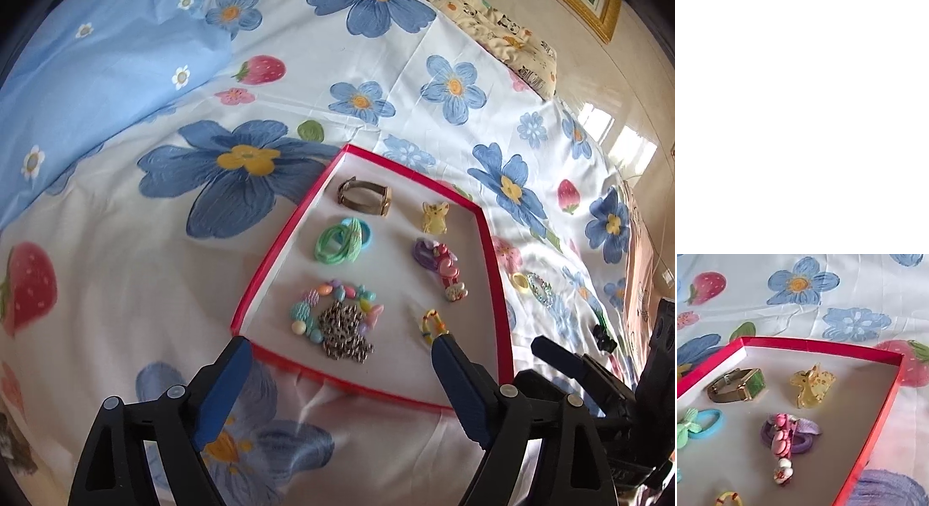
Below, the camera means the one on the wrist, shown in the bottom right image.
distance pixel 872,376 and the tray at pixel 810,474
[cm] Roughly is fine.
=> Pixel 872,376 and the tray at pixel 810,474 are 14 centimetres apart.
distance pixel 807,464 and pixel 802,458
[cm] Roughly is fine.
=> Pixel 807,464 and pixel 802,458 are 1 centimetre apart.
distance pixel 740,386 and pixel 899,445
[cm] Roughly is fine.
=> Pixel 740,386 and pixel 899,445 are 16 centimetres apart.
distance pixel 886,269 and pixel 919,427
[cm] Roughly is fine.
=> Pixel 886,269 and pixel 919,427 are 37 centimetres apart.
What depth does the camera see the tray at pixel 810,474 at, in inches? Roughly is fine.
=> The tray at pixel 810,474 has a depth from the camera of 8 inches.
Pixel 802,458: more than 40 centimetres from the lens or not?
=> no
